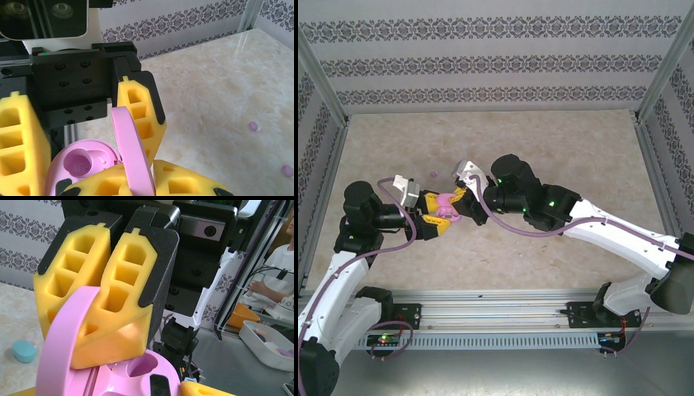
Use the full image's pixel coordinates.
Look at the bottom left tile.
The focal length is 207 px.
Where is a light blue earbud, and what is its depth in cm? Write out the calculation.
Pixel: (24, 351)
Edge pixels: (13, 352), (35, 352)
Apparent size = 35 − 13 = 22 px
Actual size ≈ 4.7 cm
Distance = focal length × actual size / apparent size = 207 × 4.7 / 22 = 44.2 cm
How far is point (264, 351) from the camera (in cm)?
72.2
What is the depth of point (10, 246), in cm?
78.3
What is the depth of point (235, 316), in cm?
91.9
